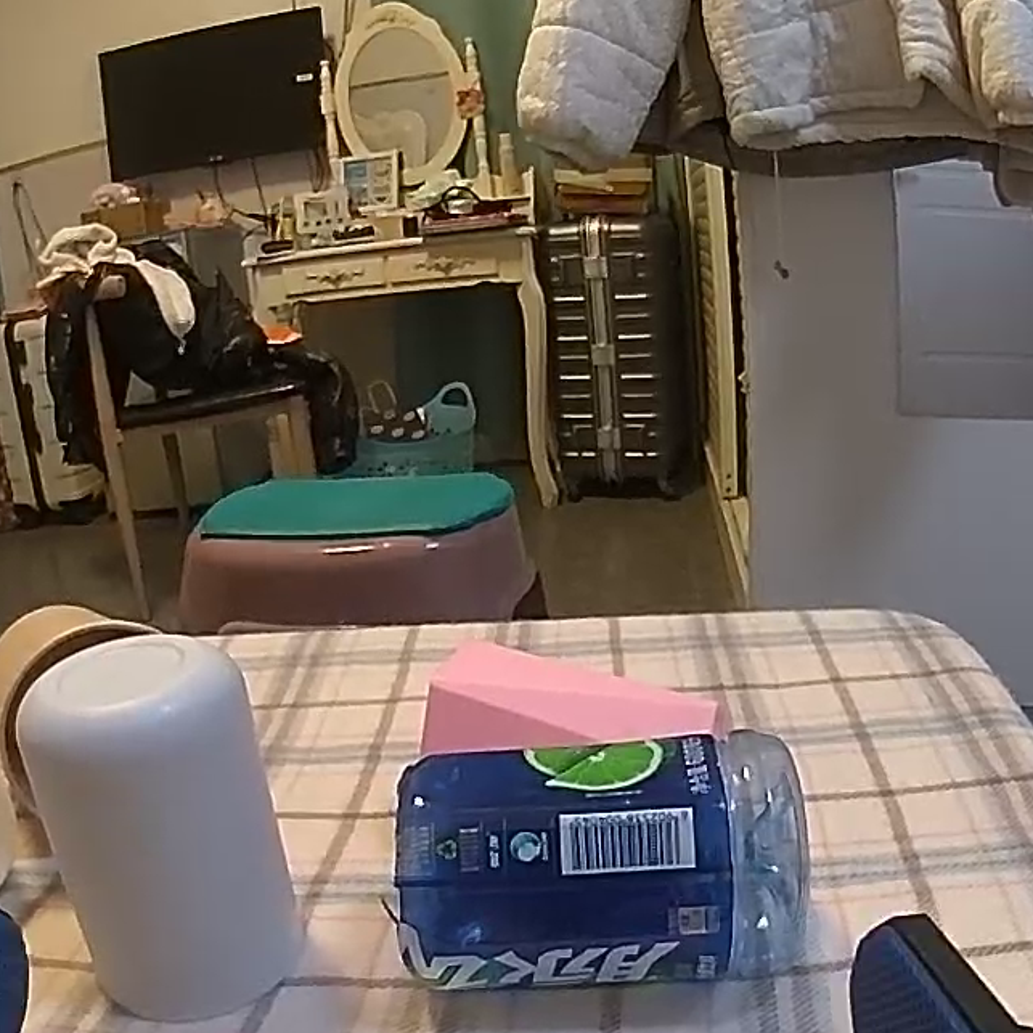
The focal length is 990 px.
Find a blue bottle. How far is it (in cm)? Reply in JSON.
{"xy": [600, 866], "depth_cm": 24.5}
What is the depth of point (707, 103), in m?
0.968
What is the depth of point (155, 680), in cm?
26.0
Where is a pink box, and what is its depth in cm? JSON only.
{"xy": [543, 706], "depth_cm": 32.3}
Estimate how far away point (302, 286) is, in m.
2.397
